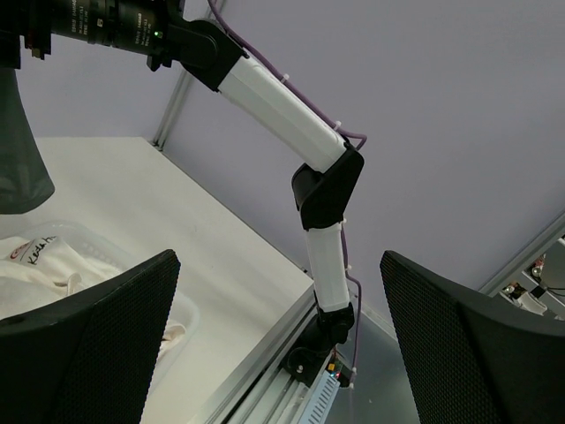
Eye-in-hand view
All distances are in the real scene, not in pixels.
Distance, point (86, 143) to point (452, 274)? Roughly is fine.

About 39 inches

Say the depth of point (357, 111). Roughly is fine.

About 35 inches

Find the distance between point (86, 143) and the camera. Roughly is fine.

About 35 inches

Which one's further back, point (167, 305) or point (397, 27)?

Point (397, 27)

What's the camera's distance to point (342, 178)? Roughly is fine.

About 18 inches

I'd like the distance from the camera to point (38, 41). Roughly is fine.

About 12 inches

